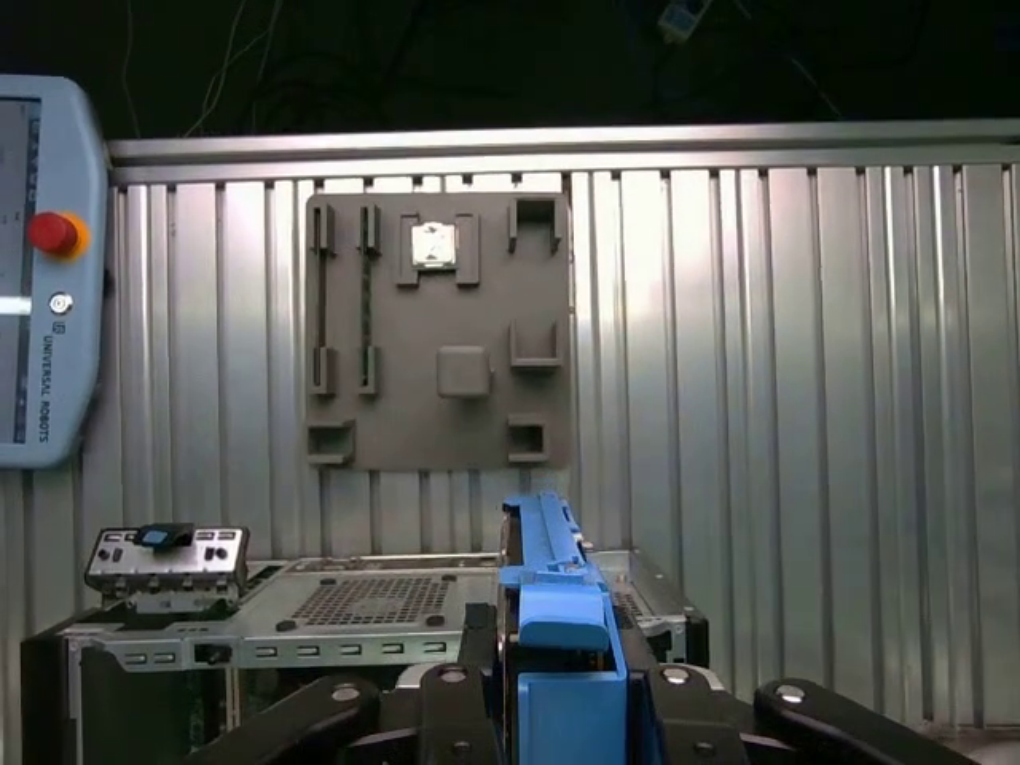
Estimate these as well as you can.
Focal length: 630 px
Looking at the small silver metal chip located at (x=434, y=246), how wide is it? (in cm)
approx. 3.4 cm
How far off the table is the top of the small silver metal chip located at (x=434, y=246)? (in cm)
approx. 2.1 cm
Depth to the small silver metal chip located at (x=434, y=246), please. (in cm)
approx. 48.0 cm
